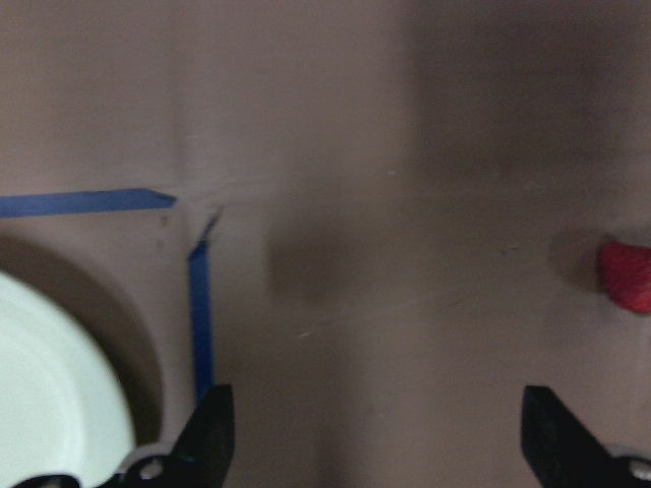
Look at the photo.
- Find a berry. Give the pixel, then the depth in cm.
= x=627, y=275, 22.5cm
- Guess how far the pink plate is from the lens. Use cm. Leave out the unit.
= No pink plate in view.
- Tell me: pixel x=545, y=390 or pixel x=3, y=75, which is nearer the camera?
= pixel x=545, y=390
- Check whether the camera can see a plate. Reply YES or NO.
= YES.
